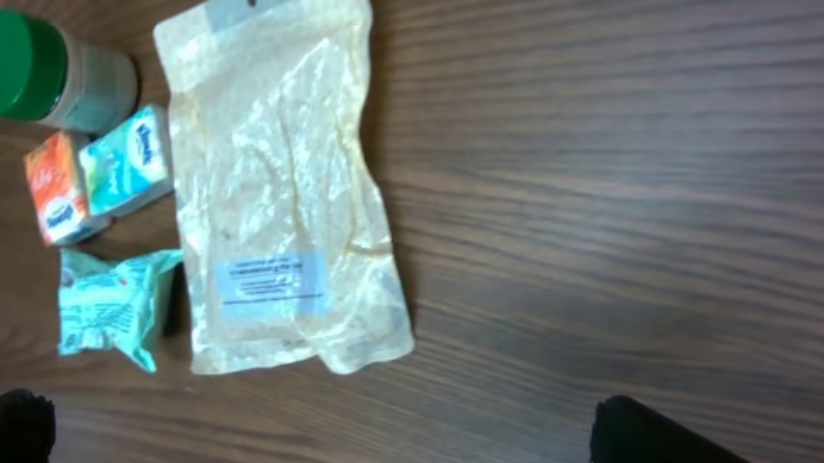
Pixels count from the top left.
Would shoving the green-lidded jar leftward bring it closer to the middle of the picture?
No.

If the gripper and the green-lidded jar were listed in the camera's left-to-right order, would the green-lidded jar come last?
No.

